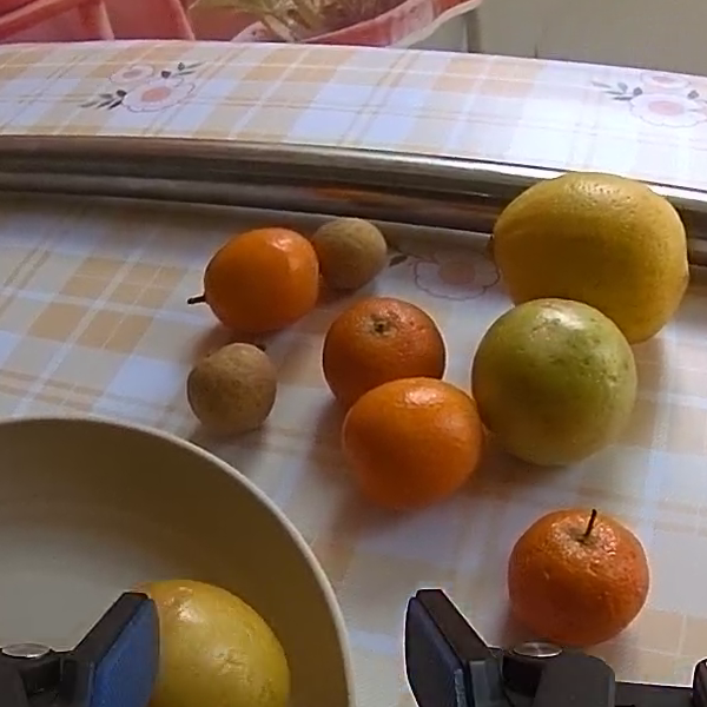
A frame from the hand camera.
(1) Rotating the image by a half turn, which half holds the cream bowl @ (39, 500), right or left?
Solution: Right.
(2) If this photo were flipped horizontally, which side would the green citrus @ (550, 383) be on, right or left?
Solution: Left.
